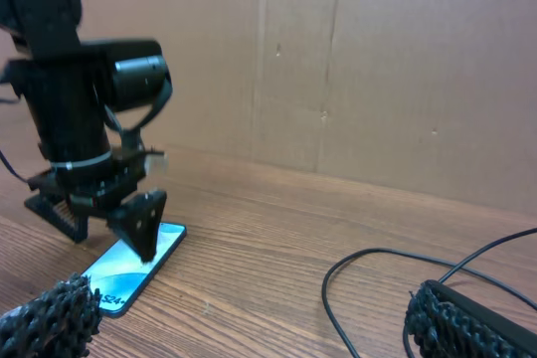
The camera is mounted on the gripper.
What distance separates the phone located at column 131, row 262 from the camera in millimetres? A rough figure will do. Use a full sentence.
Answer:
In this image, the depth of the phone located at column 131, row 262 is roughly 373 millimeters.
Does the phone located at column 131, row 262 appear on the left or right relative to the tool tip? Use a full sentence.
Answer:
Relative to the gripper, the phone located at column 131, row 262 is on the left.
